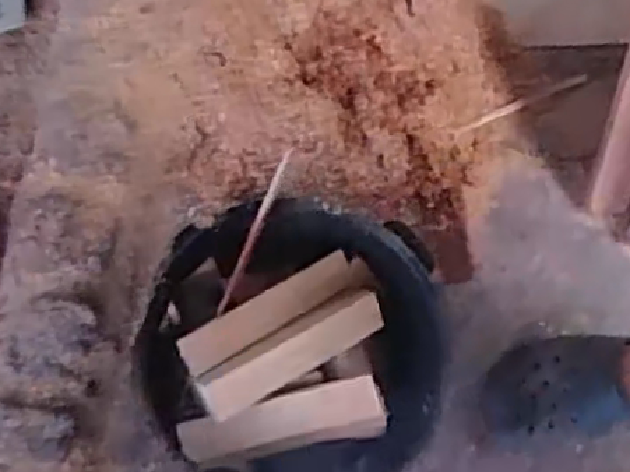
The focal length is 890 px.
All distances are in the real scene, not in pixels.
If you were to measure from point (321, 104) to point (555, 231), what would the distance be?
1.012 feet

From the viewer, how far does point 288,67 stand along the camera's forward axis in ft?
3.251

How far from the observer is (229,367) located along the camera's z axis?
758 millimetres

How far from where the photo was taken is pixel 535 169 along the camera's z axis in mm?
1045

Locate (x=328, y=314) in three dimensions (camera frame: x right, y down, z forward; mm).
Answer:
(12, 70, 791)

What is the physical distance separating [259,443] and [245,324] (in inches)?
4.14

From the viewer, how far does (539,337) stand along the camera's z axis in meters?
0.983

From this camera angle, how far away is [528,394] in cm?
91.6

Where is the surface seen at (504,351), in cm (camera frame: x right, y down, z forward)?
(20.5, 12.5, 97.1)

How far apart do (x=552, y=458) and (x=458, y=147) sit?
352 millimetres

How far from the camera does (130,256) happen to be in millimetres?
939

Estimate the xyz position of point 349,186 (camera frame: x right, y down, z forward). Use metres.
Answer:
(0.038, -0.055, 0.989)

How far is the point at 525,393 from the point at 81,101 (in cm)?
56.0

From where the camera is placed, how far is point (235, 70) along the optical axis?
985 mm

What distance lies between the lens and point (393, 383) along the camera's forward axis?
32.36 inches

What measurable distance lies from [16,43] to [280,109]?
48.2 centimetres

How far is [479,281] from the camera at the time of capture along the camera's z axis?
100.0 cm
